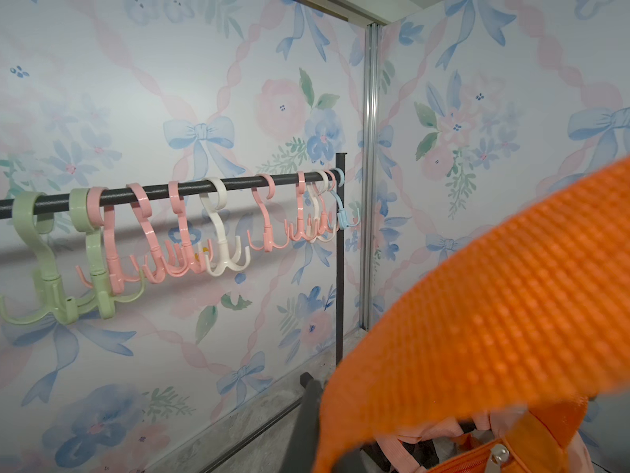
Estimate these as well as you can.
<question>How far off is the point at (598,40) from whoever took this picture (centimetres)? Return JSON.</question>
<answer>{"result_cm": 45.7}</answer>
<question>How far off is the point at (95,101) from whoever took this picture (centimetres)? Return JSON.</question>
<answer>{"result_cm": 44.7}</answer>
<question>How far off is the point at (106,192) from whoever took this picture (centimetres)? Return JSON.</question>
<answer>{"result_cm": 28.5}</answer>
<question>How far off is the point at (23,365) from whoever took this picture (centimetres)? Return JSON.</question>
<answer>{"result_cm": 43.7}</answer>
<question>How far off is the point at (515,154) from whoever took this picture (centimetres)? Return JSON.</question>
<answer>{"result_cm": 58.5}</answer>
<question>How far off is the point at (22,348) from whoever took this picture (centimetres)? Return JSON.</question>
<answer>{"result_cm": 43.3}</answer>
